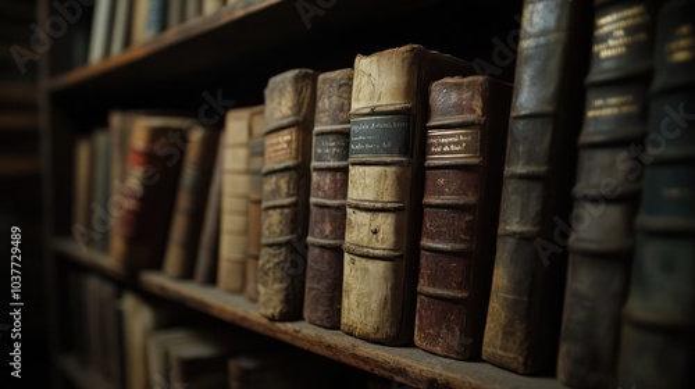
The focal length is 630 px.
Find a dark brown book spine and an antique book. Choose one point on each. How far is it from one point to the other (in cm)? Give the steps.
Dark brown book spine: at (459, 213), depth ≈ 45.8 cm
Antique book: at (388, 189), depth ≈ 48.2 cm
Difference in the image plane ≈ 5.3 cm
Depth difference = 48.2 − 45.8 = 2.4 cm
Distance = √(difference in the image plane² + depth difference²) = √(5.3² + 2.4²) = 5.8 cm
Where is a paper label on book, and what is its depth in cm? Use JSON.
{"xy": [380, 136], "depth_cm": 48.5}
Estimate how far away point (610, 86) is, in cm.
39.3
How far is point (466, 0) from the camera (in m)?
0.609
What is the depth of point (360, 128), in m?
0.497
